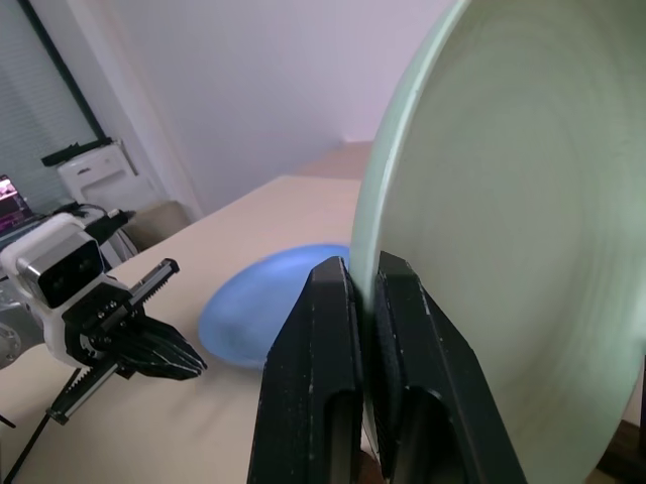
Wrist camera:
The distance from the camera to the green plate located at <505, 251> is 5 inches.
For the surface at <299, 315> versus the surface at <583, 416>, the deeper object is the surface at <583, 416>.
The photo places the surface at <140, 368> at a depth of 10 inches.
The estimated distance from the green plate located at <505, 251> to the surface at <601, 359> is 3 inches.
